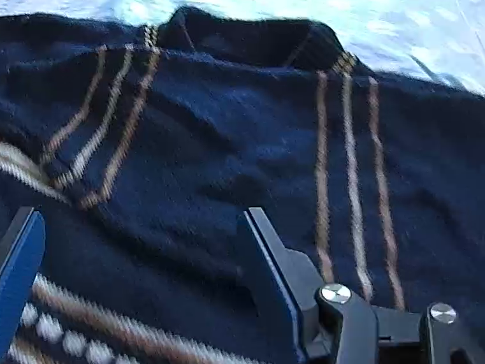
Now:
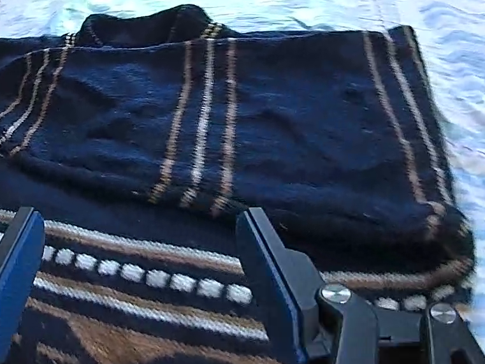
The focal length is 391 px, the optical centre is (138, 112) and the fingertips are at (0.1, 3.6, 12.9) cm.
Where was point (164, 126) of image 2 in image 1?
[308, 196]
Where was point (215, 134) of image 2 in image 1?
[370, 219]
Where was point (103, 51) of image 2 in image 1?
[208, 63]
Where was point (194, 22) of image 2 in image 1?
[327, 48]
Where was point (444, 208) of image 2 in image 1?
out of view
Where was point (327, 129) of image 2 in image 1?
out of view
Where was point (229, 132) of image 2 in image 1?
[385, 217]
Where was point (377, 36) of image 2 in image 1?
out of view
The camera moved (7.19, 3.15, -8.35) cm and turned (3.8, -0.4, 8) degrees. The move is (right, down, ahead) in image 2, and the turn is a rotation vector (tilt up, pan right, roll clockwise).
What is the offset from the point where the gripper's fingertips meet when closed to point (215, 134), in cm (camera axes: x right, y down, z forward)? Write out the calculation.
In image 1: (370, 219)
Lens distortion: too large to triangulate
Depth ≈ 23.8 cm
Right of the camera = (x − centre x) × depth / focal length = (215 − 138) × 23.8 / 391 = 4.7 cm
Down from the camera = (y − centre y) × depth / focal length = (134 − 112) × 23.8 / 391 = 1.3 cm
Offset = (right, down, depth) − fingertips = (4.7, 1.3, 23.8) − (0.1, 3.6, 12.9) = (4.6, -2.3, 10.9) cm
Between the fingers? no
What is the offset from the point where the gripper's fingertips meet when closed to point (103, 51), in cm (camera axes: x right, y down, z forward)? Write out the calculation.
In image 1: (208, 63)
Lens distortion: small
With the camera's turn undone = (208, 63) rotated by (-3.8, 0.4, -8) degrees = (205, 80)
Shift in x = 205 − 103 = 102 px
Pixels from centre = 205 − 138 = 67 px
Depth = (focal length × move right − pixels from centre × move ahead) / shift = (391 × 7.19 − 67 × (-8.35)) / 102 = (2811.29 − (-559.45)) / 102 = 3370.74 / 102 = 33.0 cm
Right of the camera = (x − centre x) × depth / focal length = (103 − 138) × 33.0 / 391 = -3.0 cm
Down from the camera = (y − centre y) × depth / focal length = (51 − 112) × 33.0 / 391 = -5.1 cm
Offset = (right, down, depth) − fingertips = (-3.0, -5.1, 33.0) − (0.1, 3.6, 12.9) = (-3.1, -8.7, 20.1) cm
Between the fingers? no
